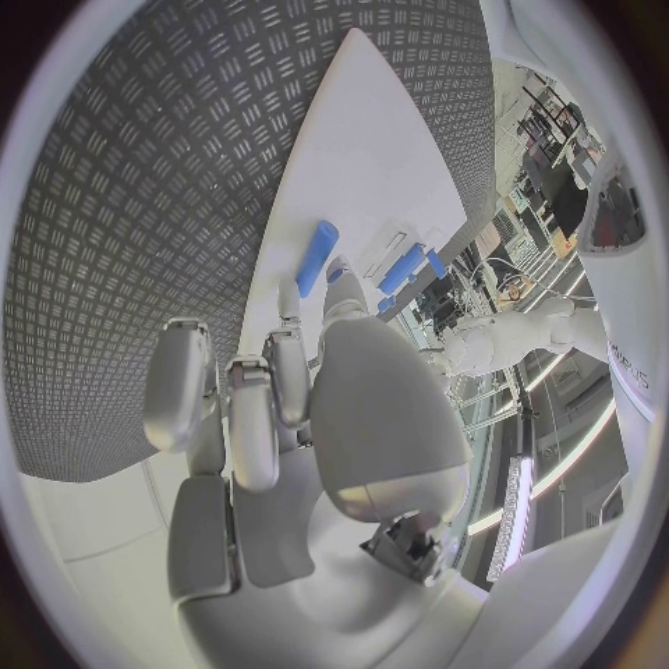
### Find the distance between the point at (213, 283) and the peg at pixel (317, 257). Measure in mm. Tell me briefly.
The distance of the point at (213, 283) from the peg at pixel (317, 257) is about 67 mm.

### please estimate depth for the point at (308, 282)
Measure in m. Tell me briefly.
The camera sees the point at (308, 282) at a depth of 0.128 m.

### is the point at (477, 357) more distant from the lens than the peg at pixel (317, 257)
Yes.

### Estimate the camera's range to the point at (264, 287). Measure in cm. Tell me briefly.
From the lens, the point at (264, 287) is about 13.0 cm away.

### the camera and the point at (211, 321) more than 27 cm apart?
No.

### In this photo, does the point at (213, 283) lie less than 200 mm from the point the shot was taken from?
Yes.

